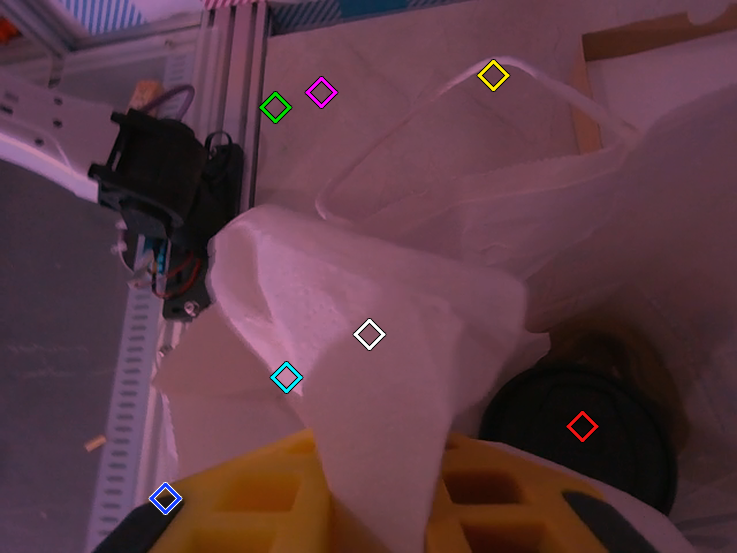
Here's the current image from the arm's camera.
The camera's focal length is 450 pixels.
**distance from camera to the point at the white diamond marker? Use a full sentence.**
From the viewpoint of this photo, the point at the white diamond marker is 6.8 cm away.

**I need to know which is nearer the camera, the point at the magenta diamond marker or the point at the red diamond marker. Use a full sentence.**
Comparing the point at the magenta diamond marker and the point at the red diamond marker, the smaller distance from the camera belongs to the point at the red diamond marker.

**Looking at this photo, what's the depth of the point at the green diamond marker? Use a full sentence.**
The distance between the lens and the point at the green diamond marker is 51.7 cm.

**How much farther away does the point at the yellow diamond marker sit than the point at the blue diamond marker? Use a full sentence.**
Taking the point at the blue diamond marker as the reference, the point at the yellow diamond marker is farther away by 40.9 cm.

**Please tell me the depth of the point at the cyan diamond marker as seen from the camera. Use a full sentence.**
From the viewpoint of this photo, the point at the cyan diamond marker is 7.8 cm away.

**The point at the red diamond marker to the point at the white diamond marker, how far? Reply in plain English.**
Straight-line distance, the point at the red diamond marker to the point at the white diamond marker: 18.9 cm.

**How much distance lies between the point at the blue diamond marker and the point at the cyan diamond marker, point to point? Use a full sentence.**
From the point at the blue diamond marker to the point at the cyan diamond marker it is 2.5 cm.

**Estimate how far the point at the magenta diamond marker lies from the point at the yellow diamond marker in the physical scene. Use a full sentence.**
The Euclidean distance from the point at the yellow diamond marker to the point at the magenta diamond marker measures 18.8 cm.

